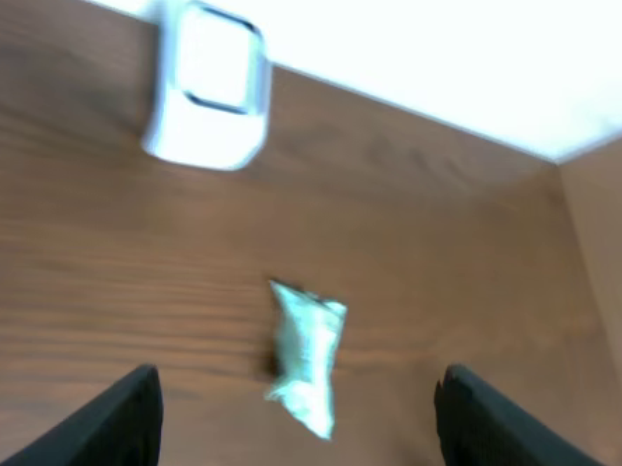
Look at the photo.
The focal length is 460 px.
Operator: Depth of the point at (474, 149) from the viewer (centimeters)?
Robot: The point at (474, 149) sits about 78.7cm away.
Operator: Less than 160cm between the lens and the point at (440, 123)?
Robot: Yes.
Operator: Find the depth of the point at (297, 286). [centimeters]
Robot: That's 46.5cm.
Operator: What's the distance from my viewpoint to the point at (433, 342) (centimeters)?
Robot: The depth is 57.1cm.
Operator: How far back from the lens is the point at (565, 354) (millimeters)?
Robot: That's 767mm.
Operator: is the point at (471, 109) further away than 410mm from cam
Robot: Yes.
